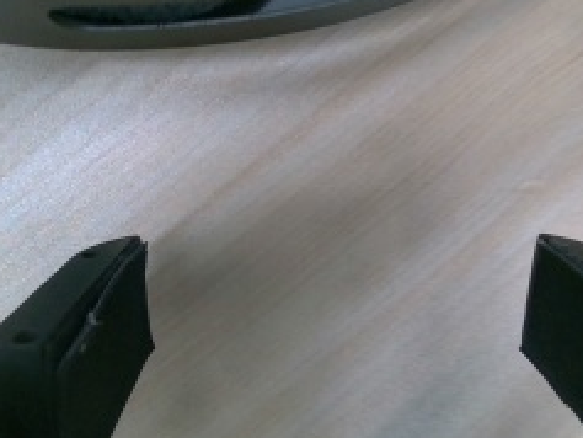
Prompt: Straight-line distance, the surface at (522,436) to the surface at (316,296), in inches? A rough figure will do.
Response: 3

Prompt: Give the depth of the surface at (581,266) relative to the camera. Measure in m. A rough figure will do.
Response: 0.08

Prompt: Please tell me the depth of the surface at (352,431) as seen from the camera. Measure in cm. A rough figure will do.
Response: 13

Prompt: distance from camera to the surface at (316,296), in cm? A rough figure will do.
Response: 13

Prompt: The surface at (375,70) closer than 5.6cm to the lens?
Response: no

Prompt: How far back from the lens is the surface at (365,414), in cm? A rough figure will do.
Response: 13

